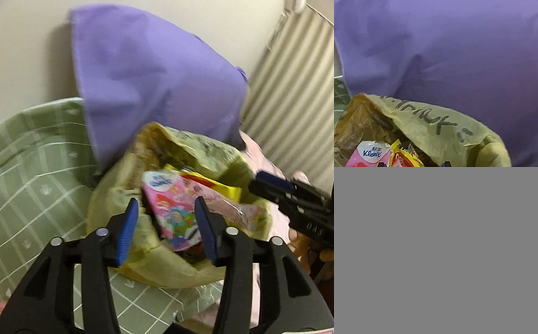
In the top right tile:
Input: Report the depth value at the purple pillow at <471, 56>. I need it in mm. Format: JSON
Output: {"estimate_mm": 301}
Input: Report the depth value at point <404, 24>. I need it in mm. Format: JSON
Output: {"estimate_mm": 285}
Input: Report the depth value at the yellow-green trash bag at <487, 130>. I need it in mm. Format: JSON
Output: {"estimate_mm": 177}
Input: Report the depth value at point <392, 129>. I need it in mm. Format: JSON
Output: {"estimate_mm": 237}
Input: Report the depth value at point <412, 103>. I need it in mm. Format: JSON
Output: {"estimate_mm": 226}
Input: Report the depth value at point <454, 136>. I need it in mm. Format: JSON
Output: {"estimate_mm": 181}
